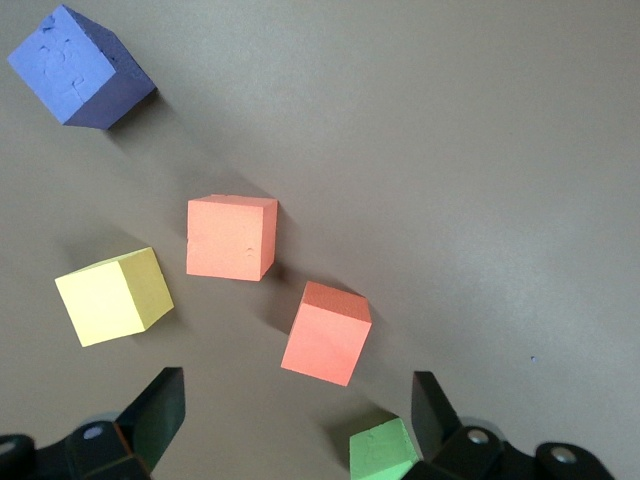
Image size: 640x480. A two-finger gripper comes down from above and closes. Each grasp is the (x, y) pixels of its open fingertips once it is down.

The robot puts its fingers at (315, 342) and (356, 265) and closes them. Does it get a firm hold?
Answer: No

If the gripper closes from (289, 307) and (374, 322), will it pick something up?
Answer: Yes

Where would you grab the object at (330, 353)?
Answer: [[283, 316], [369, 343]]

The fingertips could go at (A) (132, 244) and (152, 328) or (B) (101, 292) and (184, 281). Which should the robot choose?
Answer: A

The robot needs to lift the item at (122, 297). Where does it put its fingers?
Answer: [[104, 247], [142, 333]]

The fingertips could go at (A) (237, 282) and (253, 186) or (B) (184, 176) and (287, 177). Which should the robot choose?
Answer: A

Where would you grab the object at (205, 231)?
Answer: [[233, 281], [234, 183]]

